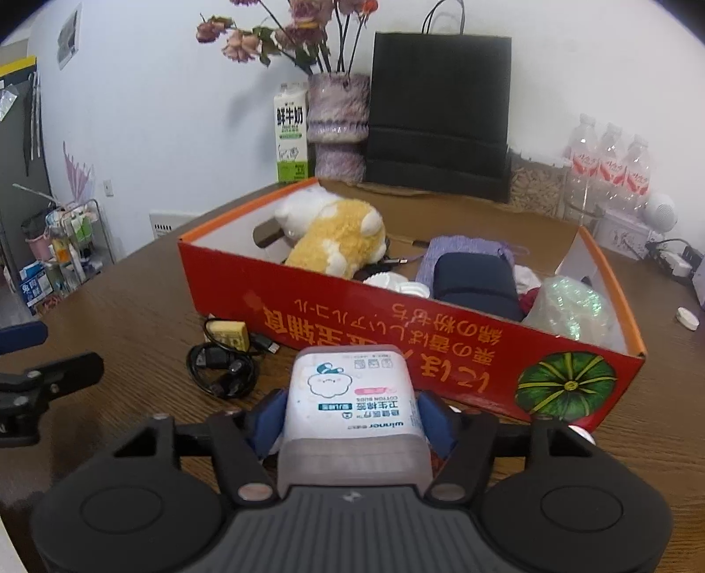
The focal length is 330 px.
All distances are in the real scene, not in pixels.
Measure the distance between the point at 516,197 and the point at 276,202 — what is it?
41.2cm

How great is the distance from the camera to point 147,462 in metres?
0.06

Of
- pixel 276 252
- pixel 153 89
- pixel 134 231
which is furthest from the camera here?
pixel 134 231

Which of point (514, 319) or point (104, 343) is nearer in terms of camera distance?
point (514, 319)

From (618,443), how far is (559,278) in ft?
0.41

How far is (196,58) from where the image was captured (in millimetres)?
662

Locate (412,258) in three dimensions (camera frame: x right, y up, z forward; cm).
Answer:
(6.3, 6.4, 34.2)

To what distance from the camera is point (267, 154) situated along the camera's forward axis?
30.38 inches

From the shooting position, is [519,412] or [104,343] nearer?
[519,412]

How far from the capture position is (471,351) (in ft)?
0.55

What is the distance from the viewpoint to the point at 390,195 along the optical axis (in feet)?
1.21

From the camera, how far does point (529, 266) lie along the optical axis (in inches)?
13.21

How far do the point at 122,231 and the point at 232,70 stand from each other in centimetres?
105.3

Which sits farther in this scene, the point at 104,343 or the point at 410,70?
the point at 410,70

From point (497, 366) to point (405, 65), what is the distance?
1.794 feet

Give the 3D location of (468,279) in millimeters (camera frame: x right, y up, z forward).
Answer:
(91, 31, 248)

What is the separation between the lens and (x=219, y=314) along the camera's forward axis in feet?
0.83

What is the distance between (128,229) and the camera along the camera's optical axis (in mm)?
1250

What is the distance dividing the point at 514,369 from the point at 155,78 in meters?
1.30

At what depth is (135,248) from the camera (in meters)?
1.30

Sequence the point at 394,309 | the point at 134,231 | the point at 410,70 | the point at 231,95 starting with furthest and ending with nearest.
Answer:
the point at 134,231
the point at 231,95
the point at 410,70
the point at 394,309

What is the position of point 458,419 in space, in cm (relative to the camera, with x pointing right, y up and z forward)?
(3.4, -3.2, 9.7)

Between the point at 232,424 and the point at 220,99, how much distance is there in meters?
0.97
